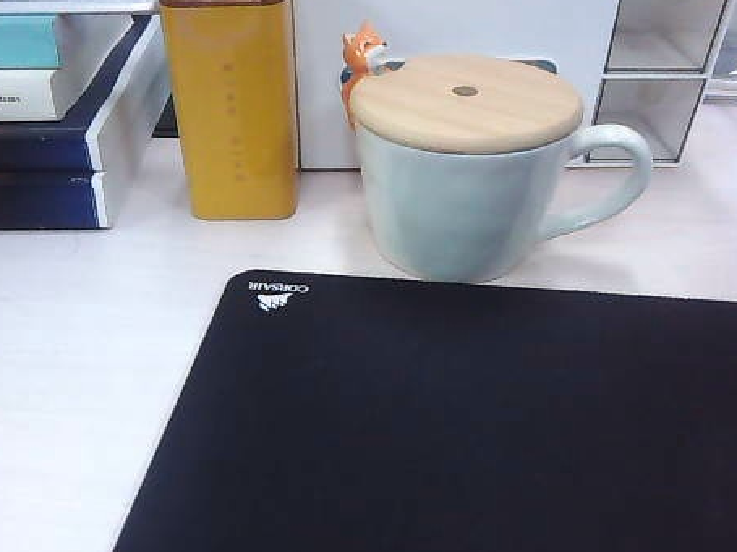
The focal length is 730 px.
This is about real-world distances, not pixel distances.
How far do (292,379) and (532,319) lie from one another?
113 mm

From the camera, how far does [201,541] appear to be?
0.234 metres

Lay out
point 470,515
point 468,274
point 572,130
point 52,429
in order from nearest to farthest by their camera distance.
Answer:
point 470,515 → point 52,429 → point 572,130 → point 468,274

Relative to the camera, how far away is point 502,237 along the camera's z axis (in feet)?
1.158

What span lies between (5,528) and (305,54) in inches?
11.21

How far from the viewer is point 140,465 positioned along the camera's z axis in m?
0.264

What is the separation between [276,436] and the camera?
0.897 ft

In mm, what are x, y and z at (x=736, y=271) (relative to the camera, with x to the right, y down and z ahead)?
(181, -2, 378)

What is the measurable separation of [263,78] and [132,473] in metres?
0.203

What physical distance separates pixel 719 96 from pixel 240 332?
0.423 meters

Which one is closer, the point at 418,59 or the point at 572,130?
the point at 572,130

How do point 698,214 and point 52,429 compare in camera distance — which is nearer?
point 52,429

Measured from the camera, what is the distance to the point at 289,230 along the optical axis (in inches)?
15.94

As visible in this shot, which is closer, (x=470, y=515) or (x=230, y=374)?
(x=470, y=515)

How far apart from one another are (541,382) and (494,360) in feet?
0.071

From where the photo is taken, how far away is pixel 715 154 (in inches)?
19.22

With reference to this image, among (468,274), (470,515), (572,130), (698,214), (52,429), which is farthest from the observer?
(698,214)

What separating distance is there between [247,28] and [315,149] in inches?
4.24

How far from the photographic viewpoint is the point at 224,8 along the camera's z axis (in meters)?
0.346

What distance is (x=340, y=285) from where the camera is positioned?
0.355m

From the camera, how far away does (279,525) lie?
240 millimetres

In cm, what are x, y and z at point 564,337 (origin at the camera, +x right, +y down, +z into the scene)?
(8.5, 2.7, 32.7)

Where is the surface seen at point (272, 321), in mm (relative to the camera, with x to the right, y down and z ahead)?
(-43, 21, 331)
